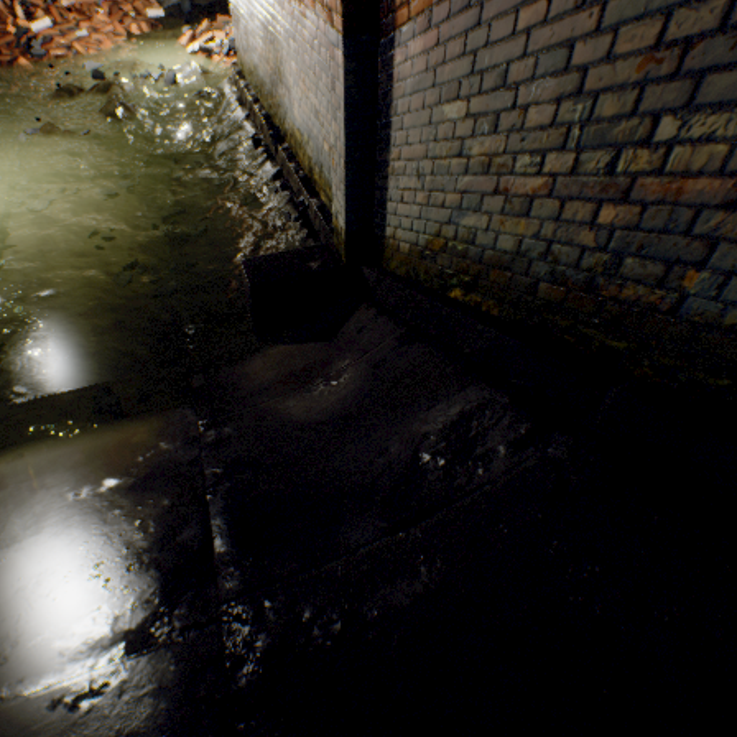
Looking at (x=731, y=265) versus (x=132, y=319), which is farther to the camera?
(x=132, y=319)

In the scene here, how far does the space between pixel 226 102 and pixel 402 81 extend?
538 centimetres

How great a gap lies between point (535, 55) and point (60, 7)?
10.2m

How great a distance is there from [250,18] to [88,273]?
3.49m

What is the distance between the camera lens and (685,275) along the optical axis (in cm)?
150

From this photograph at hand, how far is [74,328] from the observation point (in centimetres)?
456

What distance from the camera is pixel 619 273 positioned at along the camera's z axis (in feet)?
5.64

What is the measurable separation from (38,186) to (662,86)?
685 cm

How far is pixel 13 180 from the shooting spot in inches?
239

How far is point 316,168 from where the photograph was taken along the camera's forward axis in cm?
471

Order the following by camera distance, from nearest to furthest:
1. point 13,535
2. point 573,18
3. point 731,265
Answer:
1. point 731,265
2. point 573,18
3. point 13,535

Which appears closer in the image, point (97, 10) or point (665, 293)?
point (665, 293)

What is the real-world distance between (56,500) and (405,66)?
2872mm

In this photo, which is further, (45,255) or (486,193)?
(45,255)

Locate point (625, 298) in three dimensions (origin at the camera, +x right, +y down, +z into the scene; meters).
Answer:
(0.83, -0.24, 1.73)

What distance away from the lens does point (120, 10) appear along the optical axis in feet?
29.6

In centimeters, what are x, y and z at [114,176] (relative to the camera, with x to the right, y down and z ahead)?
(-324, -246, 635)

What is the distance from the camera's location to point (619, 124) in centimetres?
153

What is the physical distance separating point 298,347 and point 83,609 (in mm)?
2080

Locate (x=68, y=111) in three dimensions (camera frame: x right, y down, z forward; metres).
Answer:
(-4.18, -3.59, 6.80)

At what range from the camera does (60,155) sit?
20.0 feet

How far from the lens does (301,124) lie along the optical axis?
4.79 meters

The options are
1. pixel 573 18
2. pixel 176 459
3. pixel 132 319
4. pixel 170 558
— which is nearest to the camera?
pixel 573 18
